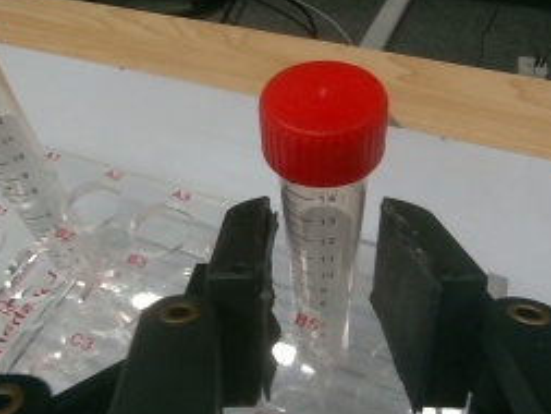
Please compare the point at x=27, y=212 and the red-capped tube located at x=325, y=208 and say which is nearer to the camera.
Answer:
That would be the red-capped tube located at x=325, y=208.
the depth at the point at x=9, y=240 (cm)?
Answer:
Its depth is about 22.1 cm.
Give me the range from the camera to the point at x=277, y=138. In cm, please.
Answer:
It's about 7.4 cm away.
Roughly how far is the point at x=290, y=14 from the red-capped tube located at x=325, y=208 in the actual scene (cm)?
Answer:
They're about 158.9 cm apart.
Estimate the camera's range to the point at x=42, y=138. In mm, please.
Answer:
Roughly 266 mm from the viewpoint.
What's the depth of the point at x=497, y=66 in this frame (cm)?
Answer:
About 128.6 cm.
